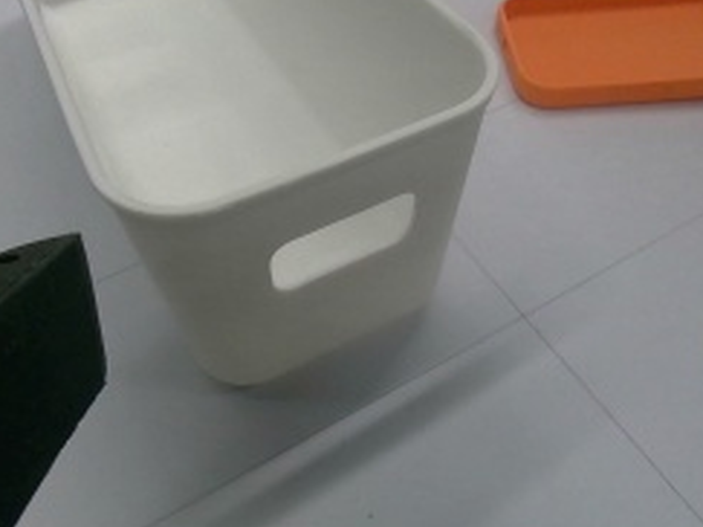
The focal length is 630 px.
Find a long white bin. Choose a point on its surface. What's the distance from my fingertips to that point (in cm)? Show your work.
Where the fingertips would meet: pixel (395, 282), depth ≈ 10.8 cm
Long white bin: pixel (276, 85), depth ≈ 28.5 cm
Ahead = object depth − fingertip depth = 28.5 − 10.8 = 17.7 cm
Right of the fingertips ≈ -4.6 cm
Down from the fingertips ≈ -9.7 cm
Distance = √(ahead² + right² + down²) = √(17.7² + (-4.6)² + (-9.7)²) = 20.7 cm
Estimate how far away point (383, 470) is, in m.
0.192
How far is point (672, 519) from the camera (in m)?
0.184
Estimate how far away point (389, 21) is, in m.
0.187
